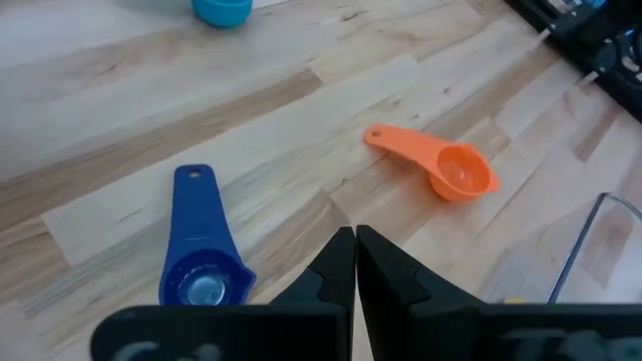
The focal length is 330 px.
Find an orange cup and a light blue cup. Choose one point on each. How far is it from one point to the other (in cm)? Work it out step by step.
Orange cup: pixel (464, 178), depth ≈ 32.7 cm
Light blue cup: pixel (226, 15), depth ≈ 32.8 cm
Gap in the image plane ≈ 29.3 cm
Depth gap = 32.8 - 32.7 = 0.1 cm
Distance = √(gap in the image plane² + depth gap²) = √(29.3² + 0.1²) = 29.3 cm
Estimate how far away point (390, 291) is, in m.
0.066
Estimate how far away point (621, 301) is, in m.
0.344
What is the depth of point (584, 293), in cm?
33.3
